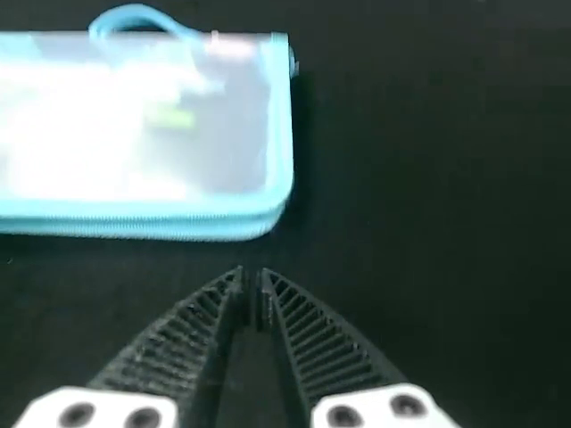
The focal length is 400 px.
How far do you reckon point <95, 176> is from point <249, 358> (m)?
About 0.124 meters, straight-line.
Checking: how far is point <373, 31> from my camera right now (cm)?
Estimated at 30.6 centimeters.
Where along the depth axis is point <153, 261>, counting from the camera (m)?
Its depth is about 0.202 meters.
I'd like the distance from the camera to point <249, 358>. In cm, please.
It's 18.2 centimeters away.
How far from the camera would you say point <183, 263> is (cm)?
20.3 centimeters, roughly.
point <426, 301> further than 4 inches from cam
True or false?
true
